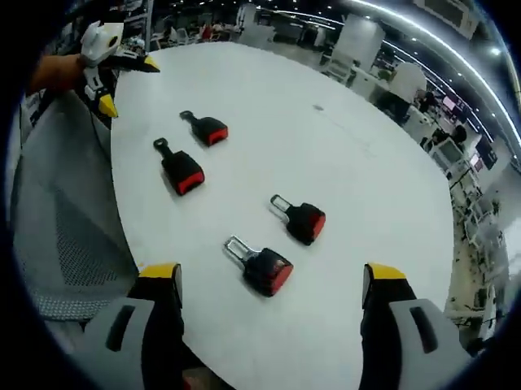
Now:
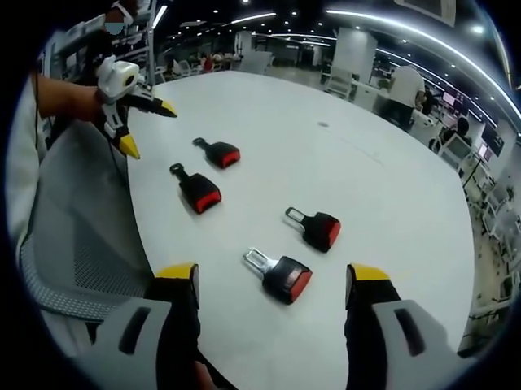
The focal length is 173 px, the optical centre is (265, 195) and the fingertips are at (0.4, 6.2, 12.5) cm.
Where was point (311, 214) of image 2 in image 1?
[296, 204]
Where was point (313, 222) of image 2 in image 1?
[298, 212]
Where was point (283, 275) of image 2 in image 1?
[265, 268]
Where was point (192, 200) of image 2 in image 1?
[174, 180]
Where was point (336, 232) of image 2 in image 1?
[321, 226]
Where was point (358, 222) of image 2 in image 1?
[343, 215]
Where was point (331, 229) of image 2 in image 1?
[316, 222]
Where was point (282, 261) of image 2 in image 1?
[264, 253]
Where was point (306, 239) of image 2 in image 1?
[290, 230]
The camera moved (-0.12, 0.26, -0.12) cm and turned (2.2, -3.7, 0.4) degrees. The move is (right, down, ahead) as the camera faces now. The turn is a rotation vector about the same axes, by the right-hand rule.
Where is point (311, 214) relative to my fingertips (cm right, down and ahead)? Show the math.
Match in image 1: (296, 204)
Lens distortion: small
With the camera's turn undone = (296, 204) rotated by (-2.2, 3.7, -0.4) degrees = (308, 211)
Parallax in x = 308 − 311 = -3 px, too small to triangulate
Estimated depth ≈ 30.4 cm
Right of the camera ≈ 8.4 cm
Down from the camera ≈ 3.4 cm
From the fingertips = (right, down, depth) − fingertips = (8.4, 3.4, 30.4) − (0.4, 6.2, 12.5) = (8.0, -2.8, 17.9) cm
Would closing now pinch that exact spot? no
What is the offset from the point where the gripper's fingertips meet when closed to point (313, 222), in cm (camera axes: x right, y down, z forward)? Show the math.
Match in image 1: (298, 212)
Lens distortion: small
With the camera's turn undone = (298, 212) rotated by (-2.2, 3.7, -0.4) degrees = (310, 219)
Parallax in x = 310 − 313 = -3 px, too small to triangulate
Estimated depth ≈ 25.7 cm
Right of the camera ≈ 7.4 cm
Down from the camera ≈ 4.1 cm
From the fingertips = (right, down, depth) − fingertips = (7.4, 4.1, 25.7) − (0.4, 6.2, 12.5) = (7.0, -2.1, 13.2) cm
Would closing now pinch that exact spot? no
